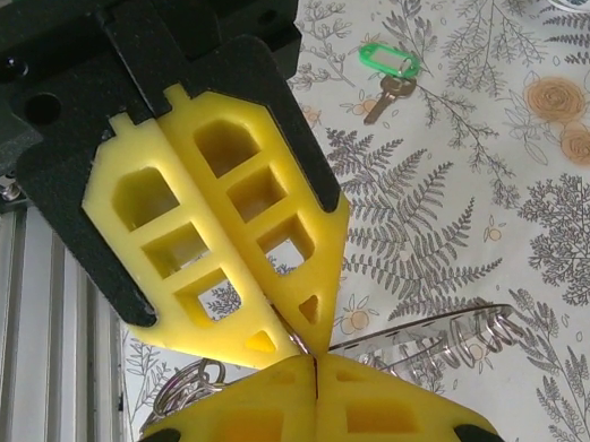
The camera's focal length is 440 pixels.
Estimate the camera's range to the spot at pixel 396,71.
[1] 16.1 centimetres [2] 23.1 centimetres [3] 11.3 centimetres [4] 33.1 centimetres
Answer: 4
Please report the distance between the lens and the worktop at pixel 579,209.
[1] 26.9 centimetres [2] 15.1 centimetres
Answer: 1
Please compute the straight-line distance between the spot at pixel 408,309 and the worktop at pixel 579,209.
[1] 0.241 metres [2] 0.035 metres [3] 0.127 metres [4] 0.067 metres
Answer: 3
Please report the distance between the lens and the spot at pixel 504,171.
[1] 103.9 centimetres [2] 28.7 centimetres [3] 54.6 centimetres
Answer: 2
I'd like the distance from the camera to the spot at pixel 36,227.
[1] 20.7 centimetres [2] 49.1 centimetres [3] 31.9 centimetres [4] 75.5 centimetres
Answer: 3
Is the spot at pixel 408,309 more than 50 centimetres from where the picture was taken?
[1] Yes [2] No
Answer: 2
